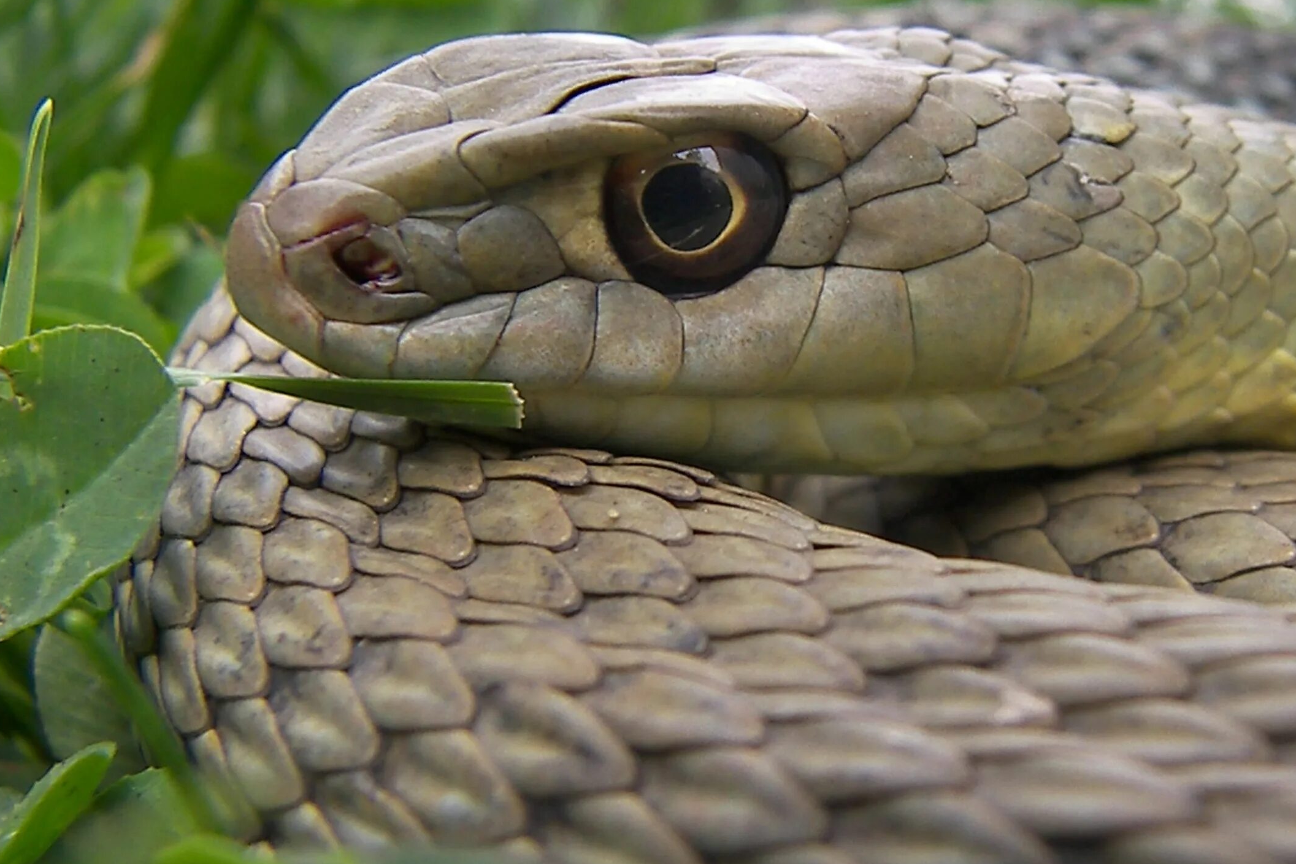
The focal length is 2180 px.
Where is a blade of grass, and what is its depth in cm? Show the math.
Position in the image: (24, 239)
Endpoints: (9, 345), (48, 99)
Span in the image = sqrt((48 - 9)^2 + (345 - 99)^2) = 249 px
Real span ≈ 1.1 cm
Distance from the camera = focal length * real span / span in the image = 2180 * 1.1 / 249 = 9.6 cm
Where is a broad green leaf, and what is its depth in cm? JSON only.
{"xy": [49, 477], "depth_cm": 9.4}
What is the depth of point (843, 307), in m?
0.105
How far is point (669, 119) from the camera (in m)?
0.103
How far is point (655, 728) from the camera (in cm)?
8.2
